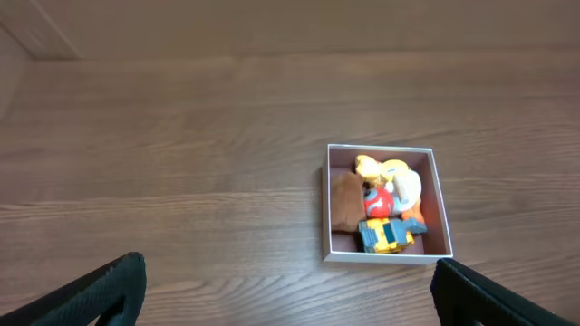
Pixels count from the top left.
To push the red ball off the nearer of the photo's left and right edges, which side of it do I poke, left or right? Left.
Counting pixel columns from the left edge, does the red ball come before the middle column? No.
